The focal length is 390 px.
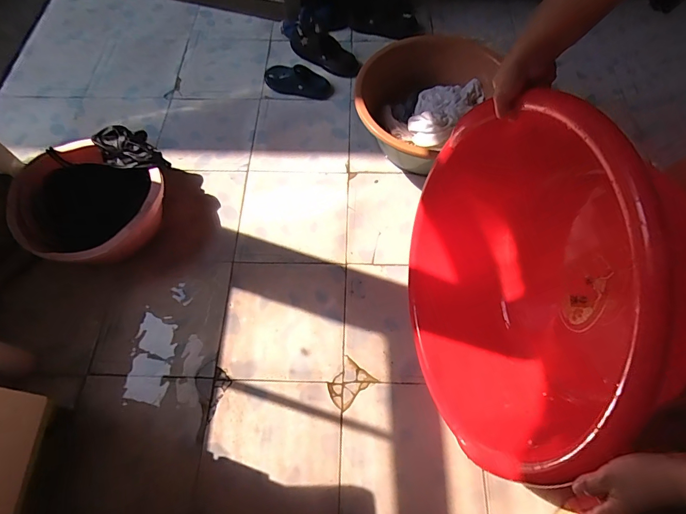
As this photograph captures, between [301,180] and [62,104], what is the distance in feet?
2.81

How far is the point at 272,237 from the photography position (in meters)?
1.08

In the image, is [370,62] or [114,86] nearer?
[370,62]

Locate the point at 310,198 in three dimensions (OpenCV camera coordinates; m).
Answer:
(-0.094, -0.172, 1.151)

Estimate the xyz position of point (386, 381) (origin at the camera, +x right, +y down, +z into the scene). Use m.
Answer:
(0.103, 0.290, 0.922)

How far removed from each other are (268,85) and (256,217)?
1.624ft

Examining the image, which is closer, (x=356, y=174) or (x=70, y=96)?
(x=356, y=174)

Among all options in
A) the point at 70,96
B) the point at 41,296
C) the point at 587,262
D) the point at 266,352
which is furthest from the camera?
the point at 70,96

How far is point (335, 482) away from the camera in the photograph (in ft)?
2.74

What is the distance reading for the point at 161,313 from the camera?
3.320 feet

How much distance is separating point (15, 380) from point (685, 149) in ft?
6.23

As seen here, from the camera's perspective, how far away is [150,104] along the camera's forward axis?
1.35m

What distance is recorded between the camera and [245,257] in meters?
1.06

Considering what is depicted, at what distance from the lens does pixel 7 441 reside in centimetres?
70.1

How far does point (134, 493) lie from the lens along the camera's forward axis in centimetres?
79.8

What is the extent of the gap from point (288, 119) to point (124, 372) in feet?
2.85

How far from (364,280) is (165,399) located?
54.8 cm

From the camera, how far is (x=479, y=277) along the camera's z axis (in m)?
0.89

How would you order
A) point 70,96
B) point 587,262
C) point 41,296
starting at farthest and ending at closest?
point 70,96 > point 41,296 > point 587,262

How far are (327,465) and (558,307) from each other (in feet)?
1.90

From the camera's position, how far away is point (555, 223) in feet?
2.75

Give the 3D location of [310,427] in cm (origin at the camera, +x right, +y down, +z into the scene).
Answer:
(-7.2, 37.9, 88.1)

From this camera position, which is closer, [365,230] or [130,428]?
[130,428]
